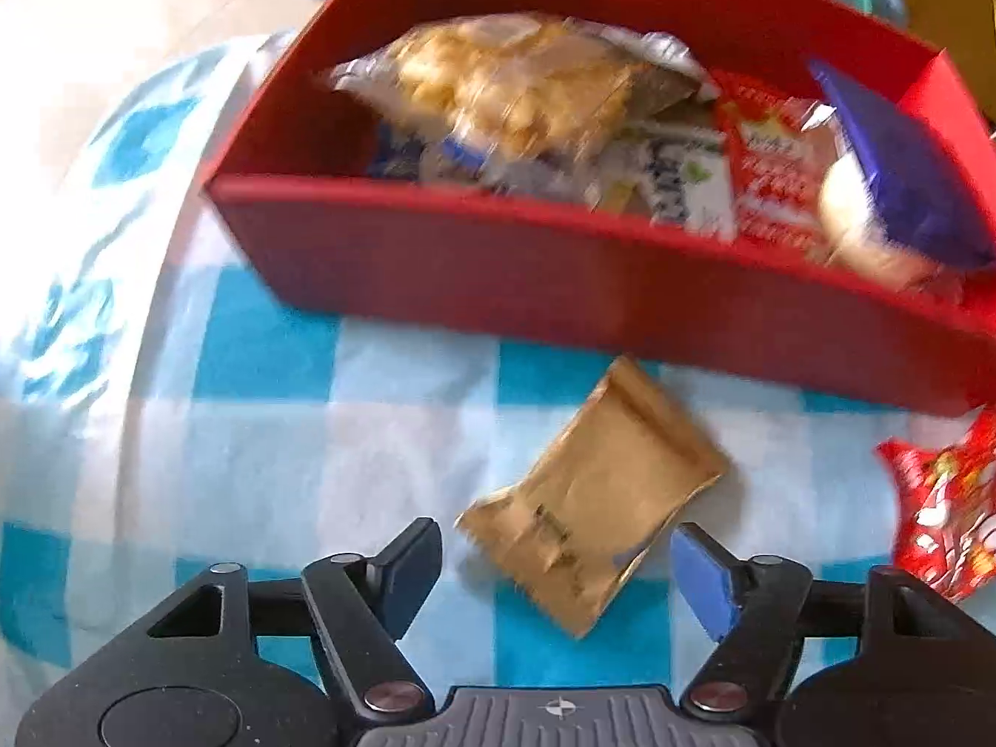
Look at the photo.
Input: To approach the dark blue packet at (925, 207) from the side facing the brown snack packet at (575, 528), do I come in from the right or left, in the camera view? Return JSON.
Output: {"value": "left"}
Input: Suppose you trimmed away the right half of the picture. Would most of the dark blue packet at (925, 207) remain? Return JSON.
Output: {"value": "no"}
